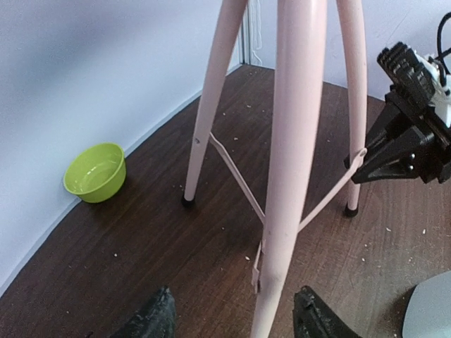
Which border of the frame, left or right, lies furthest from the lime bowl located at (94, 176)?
Right.
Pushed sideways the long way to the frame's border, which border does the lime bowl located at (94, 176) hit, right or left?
Right.
